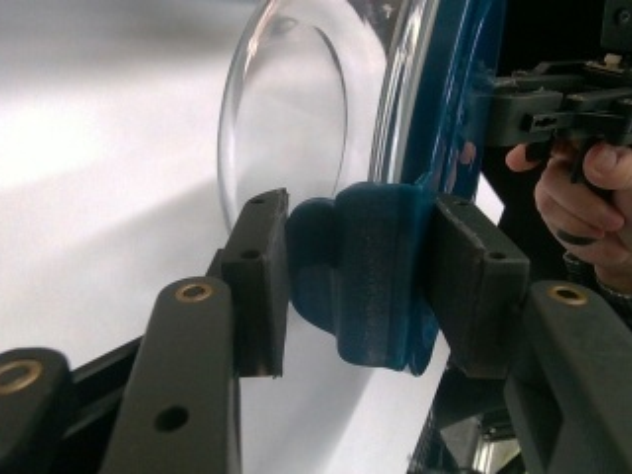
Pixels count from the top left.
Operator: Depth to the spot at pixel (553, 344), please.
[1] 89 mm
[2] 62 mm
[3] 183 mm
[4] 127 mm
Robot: [2]
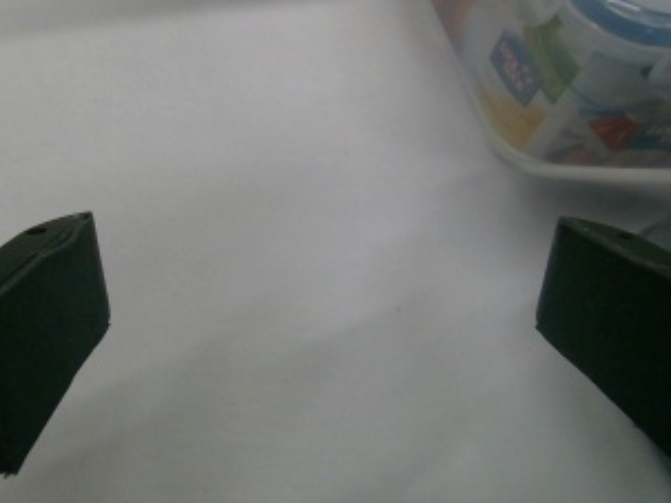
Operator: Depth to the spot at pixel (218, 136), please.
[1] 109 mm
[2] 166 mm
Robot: [2]
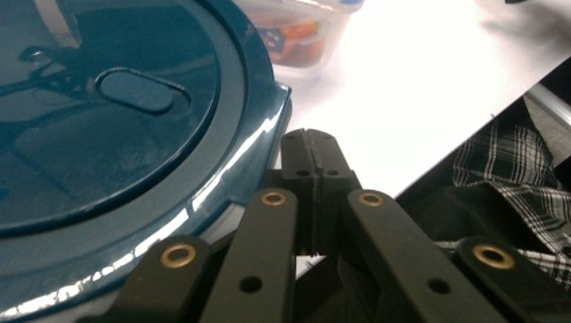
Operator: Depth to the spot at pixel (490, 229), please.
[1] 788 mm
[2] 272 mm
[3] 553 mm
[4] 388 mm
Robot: [2]
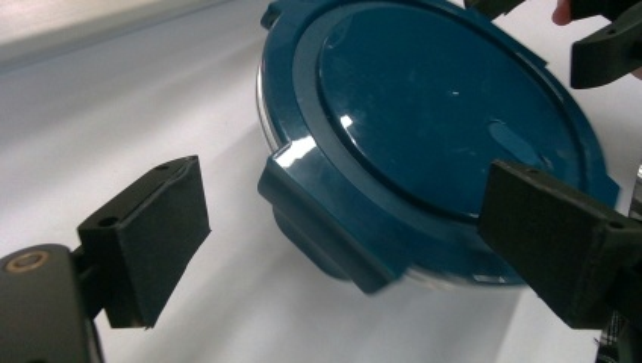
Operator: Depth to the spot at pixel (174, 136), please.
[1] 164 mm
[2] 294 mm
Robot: [1]
